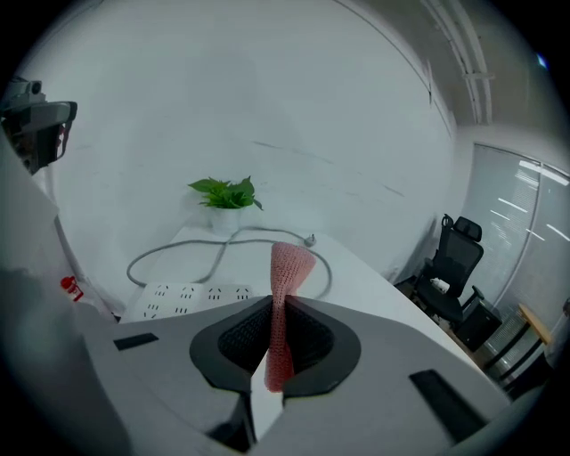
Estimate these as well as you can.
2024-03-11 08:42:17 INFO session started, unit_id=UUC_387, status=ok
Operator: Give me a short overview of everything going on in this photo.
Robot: A wide-angle camera looks past a gripper that is holding a reddish-pink piece of fabric over a white table. On the table are a power strip with a long grey cord and a leafy green plant in a white pot. A black office chair and glass panels are visible off to the right.
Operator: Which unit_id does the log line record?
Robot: The log line records the unit_id UUC_387.
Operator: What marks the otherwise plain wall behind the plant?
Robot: Faint dark scuffs or scratches
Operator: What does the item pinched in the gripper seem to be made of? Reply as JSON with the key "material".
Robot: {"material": "fabric"}
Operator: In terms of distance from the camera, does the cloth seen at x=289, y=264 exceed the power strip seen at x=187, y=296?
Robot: no
